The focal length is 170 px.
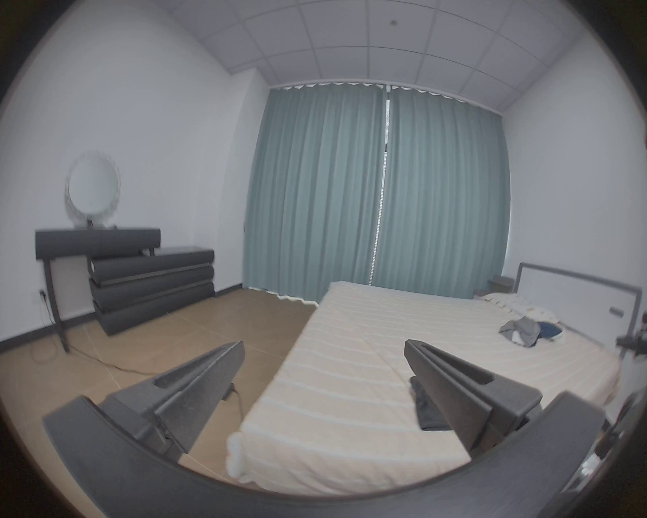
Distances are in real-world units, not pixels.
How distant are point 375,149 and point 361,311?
1.718m

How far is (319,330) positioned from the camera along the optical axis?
2.305 feet

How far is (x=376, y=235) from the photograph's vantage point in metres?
1.791

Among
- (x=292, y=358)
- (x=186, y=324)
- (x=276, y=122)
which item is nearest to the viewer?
(x=292, y=358)

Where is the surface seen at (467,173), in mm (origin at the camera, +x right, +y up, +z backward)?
(1657, 981, -1499)

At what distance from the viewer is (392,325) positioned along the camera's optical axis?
80.8 centimetres

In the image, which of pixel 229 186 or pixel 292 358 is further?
pixel 229 186

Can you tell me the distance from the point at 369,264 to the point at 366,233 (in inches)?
12.76

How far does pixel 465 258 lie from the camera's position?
1.616 metres

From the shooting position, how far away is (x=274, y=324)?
146.6 cm

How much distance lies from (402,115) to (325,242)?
1786 mm

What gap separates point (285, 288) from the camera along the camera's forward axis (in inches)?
82.41

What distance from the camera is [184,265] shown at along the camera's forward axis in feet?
4.591

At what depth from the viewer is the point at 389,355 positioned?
0.564 metres

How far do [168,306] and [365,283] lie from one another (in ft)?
6.353

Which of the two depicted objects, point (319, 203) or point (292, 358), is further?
point (319, 203)

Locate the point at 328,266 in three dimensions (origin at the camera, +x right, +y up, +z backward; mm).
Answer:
(71, -84, -1938)

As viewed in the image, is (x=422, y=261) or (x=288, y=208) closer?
(x=422, y=261)

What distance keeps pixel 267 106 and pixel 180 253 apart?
7.381ft

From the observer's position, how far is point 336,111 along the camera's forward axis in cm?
174.1

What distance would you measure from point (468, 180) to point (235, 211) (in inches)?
108.18

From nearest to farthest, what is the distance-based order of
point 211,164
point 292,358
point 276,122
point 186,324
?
point 292,358 < point 186,324 < point 211,164 < point 276,122

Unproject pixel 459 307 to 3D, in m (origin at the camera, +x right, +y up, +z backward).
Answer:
(1.108, -0.385, -1.162)
